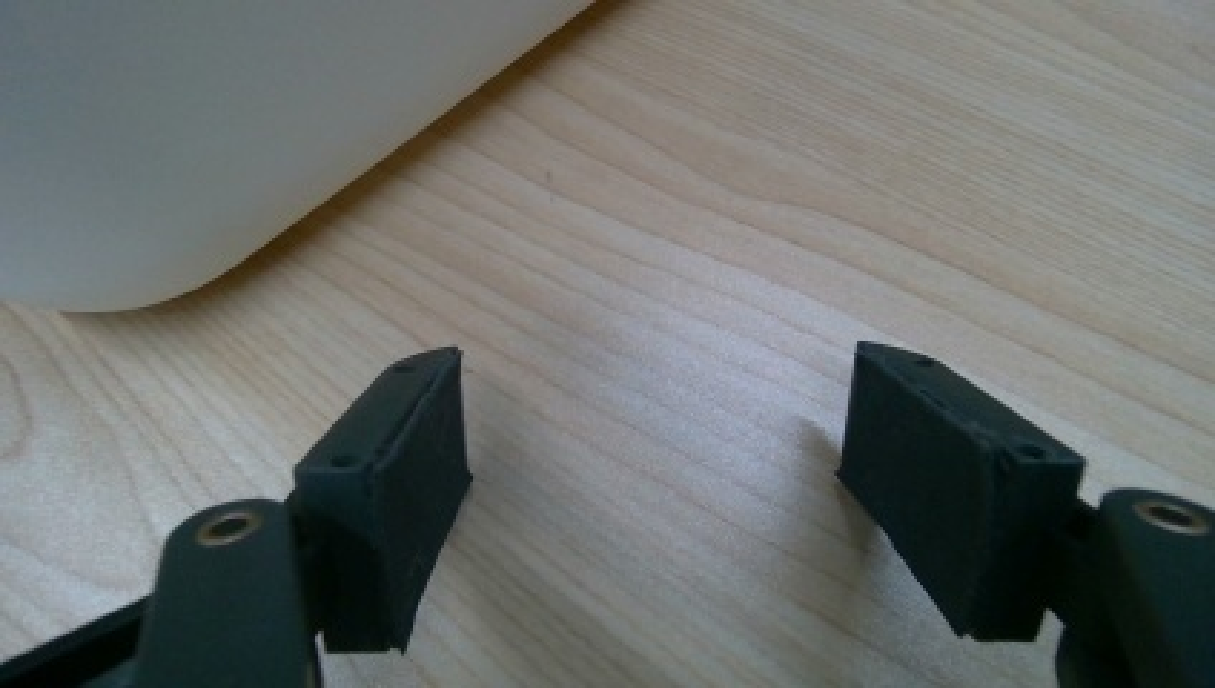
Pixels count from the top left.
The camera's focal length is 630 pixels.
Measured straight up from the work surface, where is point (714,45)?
0.0 centimetres
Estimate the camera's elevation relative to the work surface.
10.3 centimetres
